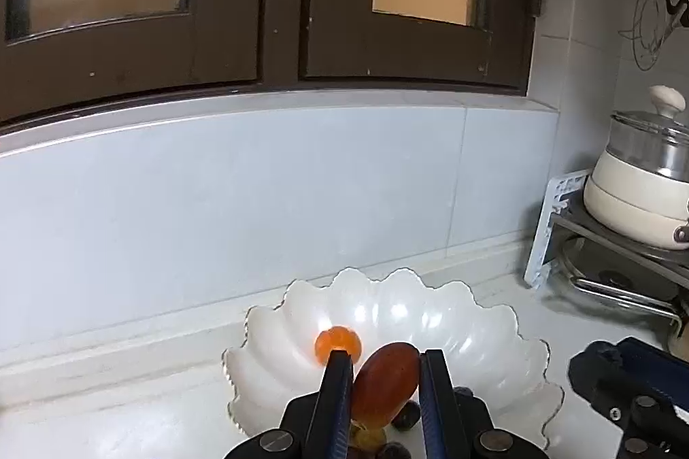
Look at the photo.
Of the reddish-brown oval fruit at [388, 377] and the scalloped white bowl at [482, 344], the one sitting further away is the scalloped white bowl.
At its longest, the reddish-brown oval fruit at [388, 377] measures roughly 2.8 cm.
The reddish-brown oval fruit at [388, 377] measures 1.6 cm across.
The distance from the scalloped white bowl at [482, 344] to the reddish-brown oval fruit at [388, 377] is 31.9 cm.
